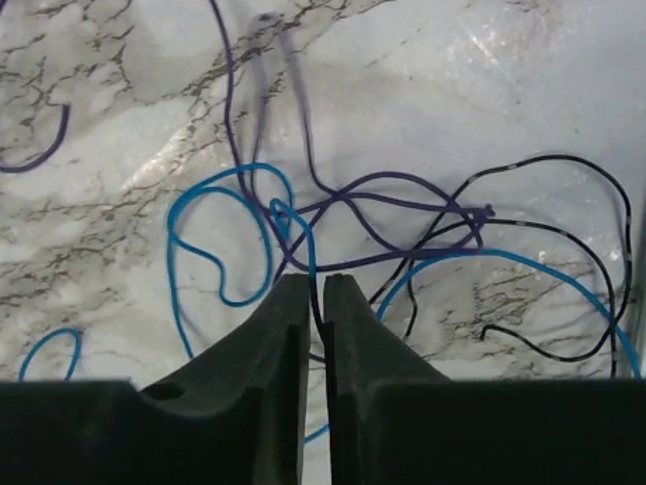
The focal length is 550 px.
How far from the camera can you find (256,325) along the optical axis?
10.4 centimetres

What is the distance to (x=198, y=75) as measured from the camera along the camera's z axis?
185 millimetres

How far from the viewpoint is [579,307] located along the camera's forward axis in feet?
0.600

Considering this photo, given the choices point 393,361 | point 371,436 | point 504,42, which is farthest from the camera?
point 504,42

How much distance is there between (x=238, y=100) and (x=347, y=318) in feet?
0.346

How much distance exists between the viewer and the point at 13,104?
7.75 inches

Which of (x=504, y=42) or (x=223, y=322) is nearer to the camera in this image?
(x=504, y=42)

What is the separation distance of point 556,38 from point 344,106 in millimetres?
70

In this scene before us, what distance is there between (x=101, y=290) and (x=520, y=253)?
0.150 metres

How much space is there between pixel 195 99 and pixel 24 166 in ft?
0.228

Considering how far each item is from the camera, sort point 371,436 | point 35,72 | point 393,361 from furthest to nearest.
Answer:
1. point 35,72
2. point 393,361
3. point 371,436

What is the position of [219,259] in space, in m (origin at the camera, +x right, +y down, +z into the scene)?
(-0.036, 0.006, 0.198)

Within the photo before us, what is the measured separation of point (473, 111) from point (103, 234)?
137 millimetres

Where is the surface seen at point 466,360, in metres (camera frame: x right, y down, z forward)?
(0.050, 0.041, 0.192)

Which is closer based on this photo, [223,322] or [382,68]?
[382,68]

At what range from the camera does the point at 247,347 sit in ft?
0.307

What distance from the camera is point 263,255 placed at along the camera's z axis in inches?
7.68

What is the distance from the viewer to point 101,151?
0.642 feet

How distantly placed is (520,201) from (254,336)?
11.5 cm

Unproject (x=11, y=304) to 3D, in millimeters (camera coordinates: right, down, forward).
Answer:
(-118, 23, 213)

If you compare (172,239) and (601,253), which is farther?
(172,239)

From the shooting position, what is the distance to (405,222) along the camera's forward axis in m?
0.185

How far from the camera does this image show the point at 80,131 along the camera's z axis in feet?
0.641
